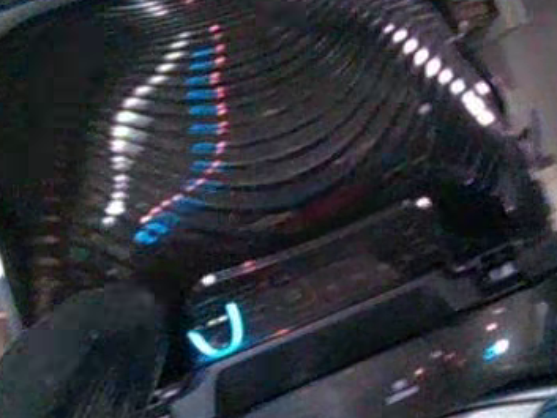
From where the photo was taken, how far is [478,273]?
49.0 cm

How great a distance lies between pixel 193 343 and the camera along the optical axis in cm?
46.1

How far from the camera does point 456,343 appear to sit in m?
0.488

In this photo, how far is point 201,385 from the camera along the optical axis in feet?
1.482

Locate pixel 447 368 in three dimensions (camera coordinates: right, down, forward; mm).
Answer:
(131, 124, 486)

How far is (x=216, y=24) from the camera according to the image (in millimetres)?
487

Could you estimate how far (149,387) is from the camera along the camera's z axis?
94 millimetres

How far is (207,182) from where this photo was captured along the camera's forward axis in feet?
1.521

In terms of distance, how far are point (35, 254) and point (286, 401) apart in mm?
204

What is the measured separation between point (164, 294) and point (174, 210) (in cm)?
5.9

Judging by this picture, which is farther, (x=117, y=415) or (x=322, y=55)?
(x=322, y=55)

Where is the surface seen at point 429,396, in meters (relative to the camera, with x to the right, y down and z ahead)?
(0.117, 0.146, 0.484)

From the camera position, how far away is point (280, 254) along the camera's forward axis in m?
0.476

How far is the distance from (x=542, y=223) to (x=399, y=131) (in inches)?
5.19

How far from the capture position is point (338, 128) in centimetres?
48.2

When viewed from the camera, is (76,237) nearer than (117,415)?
No

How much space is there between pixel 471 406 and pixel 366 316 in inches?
4.33

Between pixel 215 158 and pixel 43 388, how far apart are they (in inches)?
15.87

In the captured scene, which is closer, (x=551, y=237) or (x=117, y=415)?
(x=117, y=415)

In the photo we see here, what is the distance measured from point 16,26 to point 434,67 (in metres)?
0.304

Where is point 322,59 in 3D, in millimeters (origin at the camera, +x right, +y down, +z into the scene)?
(34, -112, 491)
